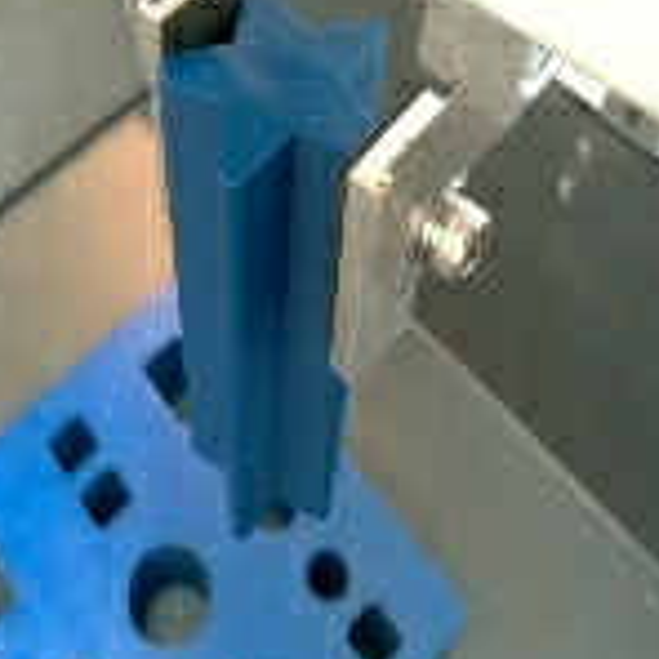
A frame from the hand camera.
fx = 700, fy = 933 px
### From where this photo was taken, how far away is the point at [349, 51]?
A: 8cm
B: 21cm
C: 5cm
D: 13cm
D: 13cm

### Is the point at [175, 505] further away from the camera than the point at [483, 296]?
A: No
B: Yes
A: No

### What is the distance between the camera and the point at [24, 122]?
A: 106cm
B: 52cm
B: 52cm

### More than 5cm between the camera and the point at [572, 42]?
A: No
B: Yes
B: Yes

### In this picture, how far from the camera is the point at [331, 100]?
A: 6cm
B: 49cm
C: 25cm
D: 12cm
D: 12cm

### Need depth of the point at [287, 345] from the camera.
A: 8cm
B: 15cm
B: 15cm

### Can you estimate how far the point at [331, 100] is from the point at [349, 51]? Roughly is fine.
1cm.

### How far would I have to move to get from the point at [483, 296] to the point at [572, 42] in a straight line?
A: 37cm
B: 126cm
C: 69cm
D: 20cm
A: 37cm

